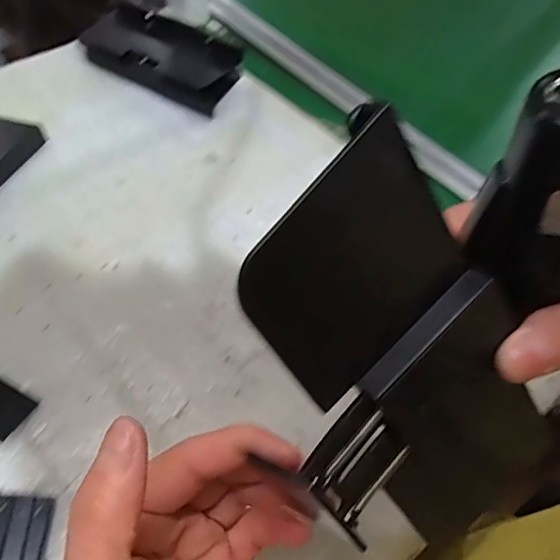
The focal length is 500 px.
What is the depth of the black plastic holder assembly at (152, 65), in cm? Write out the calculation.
Edges: (96, 23), (232, 86)
Physical span ≈ 16.2 cm
Span in pixels = √((232 − 96)² + (86 − 23)²) = 150 px
Depth = focal length × physical span ÷ span in pixels = 500 × 16.2 ÷ 150 = 54.0 cm
